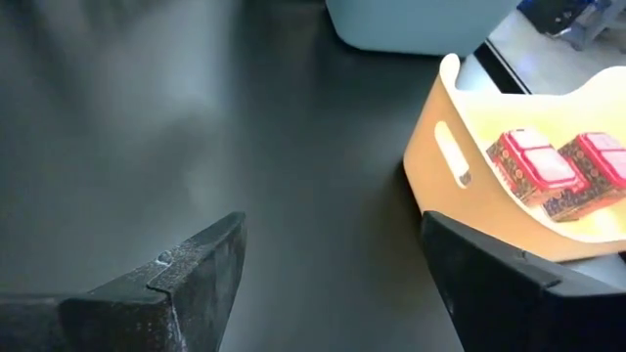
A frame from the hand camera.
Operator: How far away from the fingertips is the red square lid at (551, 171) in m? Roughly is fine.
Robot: Roughly 0.26 m
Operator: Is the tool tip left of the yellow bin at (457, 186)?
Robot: Yes
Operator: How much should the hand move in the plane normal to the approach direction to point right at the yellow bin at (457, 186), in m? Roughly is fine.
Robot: 0.10 m to the right and 0.04 m down
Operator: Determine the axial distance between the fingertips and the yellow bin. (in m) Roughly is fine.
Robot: Roughly 0.13 m
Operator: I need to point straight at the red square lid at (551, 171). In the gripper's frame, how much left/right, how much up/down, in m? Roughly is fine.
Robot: 0.20 m to the right and 0.04 m down
